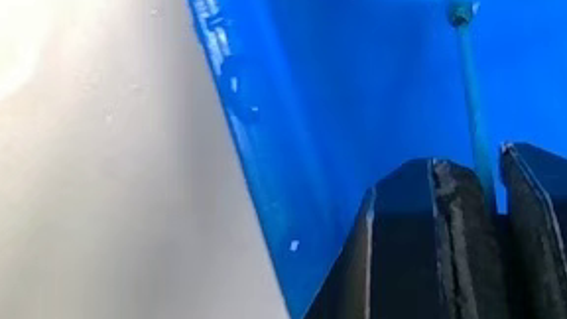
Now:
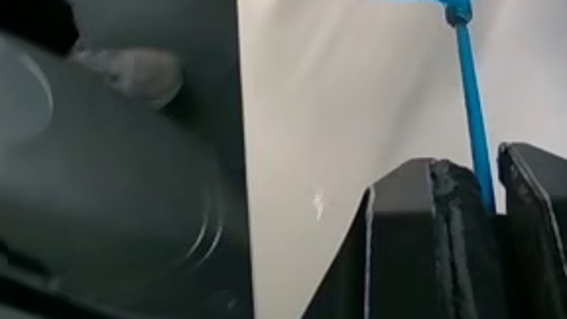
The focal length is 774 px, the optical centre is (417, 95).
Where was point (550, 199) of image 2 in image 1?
on the gripper
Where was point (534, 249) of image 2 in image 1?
on the gripper
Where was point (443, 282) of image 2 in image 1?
on the gripper
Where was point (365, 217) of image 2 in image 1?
on the gripper
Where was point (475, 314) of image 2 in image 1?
on the gripper
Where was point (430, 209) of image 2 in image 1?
on the gripper
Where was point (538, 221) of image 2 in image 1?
on the gripper
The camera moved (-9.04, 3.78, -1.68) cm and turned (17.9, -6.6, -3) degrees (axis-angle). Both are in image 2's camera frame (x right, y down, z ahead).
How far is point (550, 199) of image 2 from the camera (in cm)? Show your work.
Same point in image 1: it moves with the camera, so can't triangulate
Estimated depth ≈ 7.3 cm
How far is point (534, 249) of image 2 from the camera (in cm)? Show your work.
Same point in image 1: it moves with the camera, so can't triangulate
Estimated depth ≈ 7.1 cm
